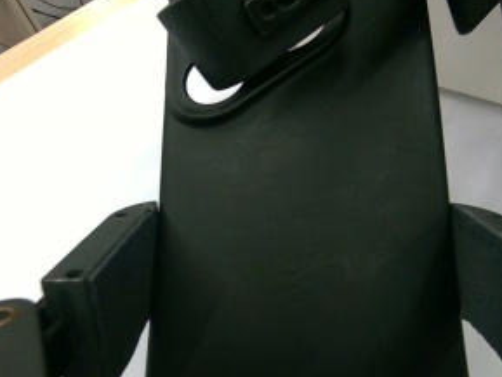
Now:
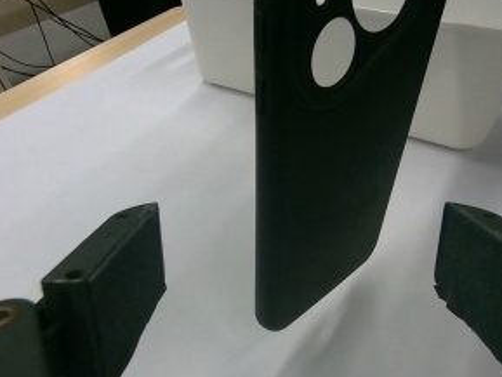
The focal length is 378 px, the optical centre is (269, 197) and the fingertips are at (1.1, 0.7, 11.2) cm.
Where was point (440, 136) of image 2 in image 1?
[488, 90]
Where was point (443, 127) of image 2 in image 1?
[493, 80]
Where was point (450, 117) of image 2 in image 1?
out of view
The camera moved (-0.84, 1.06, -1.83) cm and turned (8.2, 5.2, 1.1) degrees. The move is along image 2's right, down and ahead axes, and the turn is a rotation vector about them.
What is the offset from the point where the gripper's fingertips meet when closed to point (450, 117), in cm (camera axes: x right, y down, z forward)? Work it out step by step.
Match in image 1: out of view, so can't triangulate
Depth by eye ≈ 27.4 cm
Right of the camera ≈ 13.3 cm
Down from the camera ≈ -5.9 cm
Offset = (right, down, depth) - fingertips = (13.3, -5.9, 27.4) - (1.1, 0.7, 11.2) = (12.2, -6.6, 16.2) cm
Between the fingers? no
